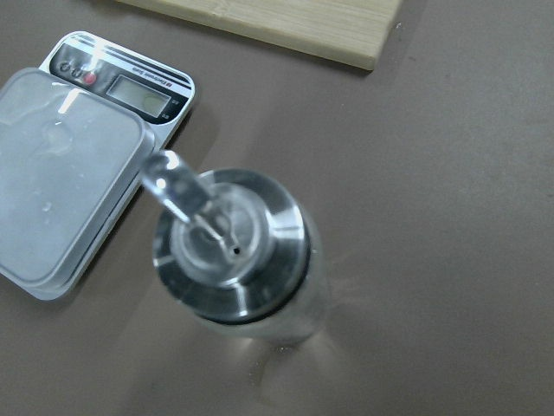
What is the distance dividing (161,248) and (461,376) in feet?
0.718

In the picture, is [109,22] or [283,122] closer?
[283,122]

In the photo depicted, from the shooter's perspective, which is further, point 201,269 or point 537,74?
point 537,74

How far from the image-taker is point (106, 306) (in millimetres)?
299

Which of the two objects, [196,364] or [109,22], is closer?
[196,364]

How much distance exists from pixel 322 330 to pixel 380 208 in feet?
0.317

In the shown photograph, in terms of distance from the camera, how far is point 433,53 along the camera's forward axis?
325mm

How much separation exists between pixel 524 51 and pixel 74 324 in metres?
0.405

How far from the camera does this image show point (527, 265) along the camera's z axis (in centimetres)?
26.8

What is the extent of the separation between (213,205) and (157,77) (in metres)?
0.257

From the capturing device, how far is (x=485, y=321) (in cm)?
26.1

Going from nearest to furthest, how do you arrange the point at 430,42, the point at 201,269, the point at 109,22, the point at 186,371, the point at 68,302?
the point at 201,269
the point at 186,371
the point at 68,302
the point at 430,42
the point at 109,22

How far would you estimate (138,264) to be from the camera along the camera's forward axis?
1.003 ft

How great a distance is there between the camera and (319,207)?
0.300m

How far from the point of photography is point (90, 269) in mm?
310

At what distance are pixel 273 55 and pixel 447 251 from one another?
21.4cm

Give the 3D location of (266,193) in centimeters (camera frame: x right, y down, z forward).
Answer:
(-0.4, -0.4, 13.1)

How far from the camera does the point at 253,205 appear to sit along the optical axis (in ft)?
0.412

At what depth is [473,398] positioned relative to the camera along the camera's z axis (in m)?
0.249

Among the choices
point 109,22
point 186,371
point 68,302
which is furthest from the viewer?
point 109,22

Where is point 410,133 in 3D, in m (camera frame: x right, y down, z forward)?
(0.102, -0.057, 0.307)

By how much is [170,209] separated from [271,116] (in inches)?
9.34

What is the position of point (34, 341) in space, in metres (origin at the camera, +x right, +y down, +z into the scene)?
(-0.183, 0.101, 0.299)
